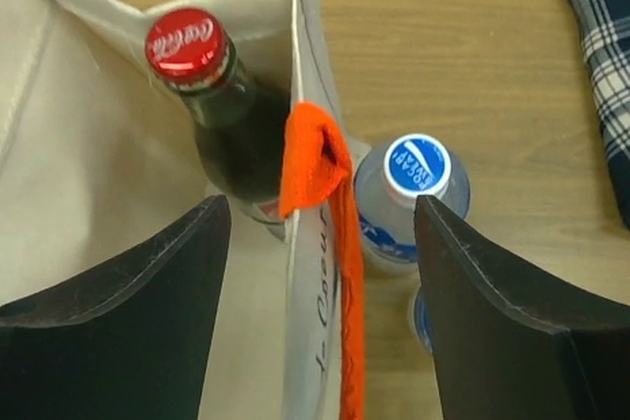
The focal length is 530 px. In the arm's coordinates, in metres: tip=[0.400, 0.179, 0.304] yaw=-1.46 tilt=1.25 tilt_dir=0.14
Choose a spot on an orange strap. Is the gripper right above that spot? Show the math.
Orange strap: at (317, 165)
Where the gripper would land: (341, 247)
Offset right in the image ≈ -0.005 m
Offset up in the image ≈ 0.023 m
Image right, in the arm's axes = (cos(yaw), sin(yaw)) = (cos(-1.46), sin(-1.46)) = (0.111, -0.994)
Image up, in the arm's axes = (-sin(yaw), cos(yaw)) = (0.994, 0.111)
Move = offset right × image right + offset up × image up = -0.005 × (0.111, -0.994) + 0.023 × (0.994, 0.111) = (0.022, 0.008) m
Goal = tip + move = (0.400, 0.179) + (0.022, 0.008) = (0.422, 0.187) m
Length of the move = √(0.022² + 0.008²) = 0.023 m
Lined up (within 0.02 m)? 0.023 ≥ 0.02, so no
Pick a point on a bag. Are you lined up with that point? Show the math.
Bag: at (58, 161)
Where the gripper would land: (341, 247)
Offset right in the image ≈ -0.134 m
Offset up in the image ≈ 0.045 m
Image right, in the arm's axes = (cos(yaw), sin(yaw)) = (cos(-1.46), sin(-1.46)) = (0.111, -0.994)
Image up, in the arm's axes = (-sin(yaw), cos(yaw)) = (0.994, 0.111)
Move = offset right × image right + offset up × image up = -0.134 × (0.111, -0.994) + 0.045 × (0.994, 0.111) = (0.030, 0.138) m
Goal = tip + move = (0.400, 0.179) + (0.030, 0.138) = (0.430, 0.317) m
Length of the move = √(0.030² + 0.138²) = 0.141 m
Lined up (within 0.02 m)? 0.141 ≥ 0.02, so no
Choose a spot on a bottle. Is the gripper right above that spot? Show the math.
Bottle: at (239, 111)
Where the gripper would land: (341, 247)
Offset right in the image ≈ -0.039 m
Offset up in the image ≈ 0.051 m
Image right, in the arm's axes = (cos(yaw), sin(yaw)) = (cos(-1.46), sin(-1.46)) = (0.111, -0.994)
Image up, in the arm's axes = (-sin(yaw), cos(yaw)) = (0.994, 0.111)
Move = offset right × image right + offset up × image up = -0.039 × (0.111, -0.994) + 0.051 × (0.994, 0.111) = (0.046, 0.044) m
Goal = tip + move = (0.400, 0.179) + (0.046, 0.044) = (0.446, 0.223) m
Length of the move = √(0.046² + 0.044²) = 0.064 m
Lined up (within 0.02 m)? 0.064 ≥ 0.02, so no
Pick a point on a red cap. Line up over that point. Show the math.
Red cap: at (184, 44)
Where the gripper would land: (341, 247)
Offset right in the image ≈ -0.044 m
Offset up in the image ≈ 0.055 m
Image right, in the arm's axes = (cos(yaw), sin(yaw)) = (cos(-1.46), sin(-1.46)) = (0.111, -0.994)
Image up, in the arm's axes = (-sin(yaw), cos(yaw)) = (0.994, 0.111)
Move = offset right × image right + offset up × image up = -0.044 × (0.111, -0.994) + 0.055 × (0.994, 0.111) = (0.050, 0.050) m
Goal = tip + move = (0.400, 0.179) + (0.050, 0.050) = (0.450, 0.229) m
Length of the move = √(0.050² + 0.050²) = 0.071 m
Already lined up (within 0.02 m)? 0.071 ≥ 0.02, so no
